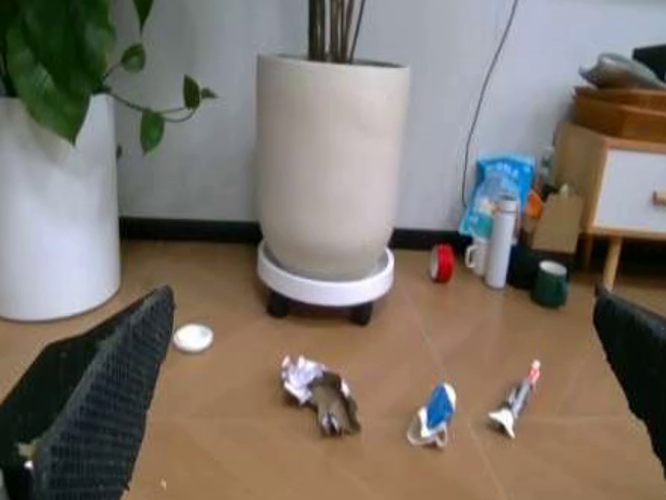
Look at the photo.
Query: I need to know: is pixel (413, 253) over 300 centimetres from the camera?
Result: No.
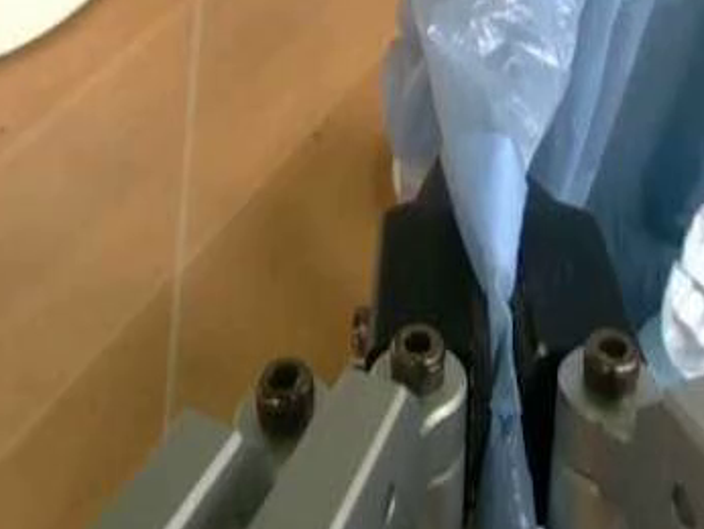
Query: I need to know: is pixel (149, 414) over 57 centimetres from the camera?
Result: No.
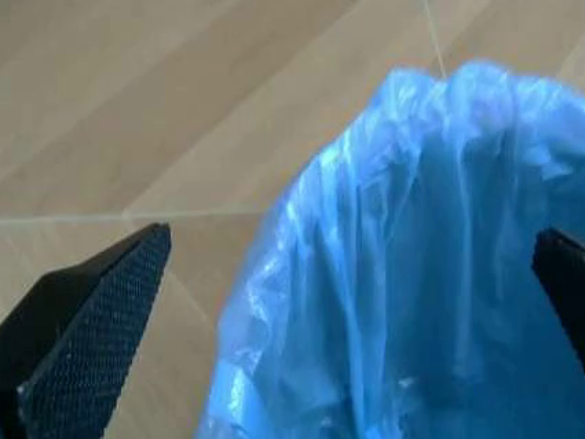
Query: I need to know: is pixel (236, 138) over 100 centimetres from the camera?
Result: No.
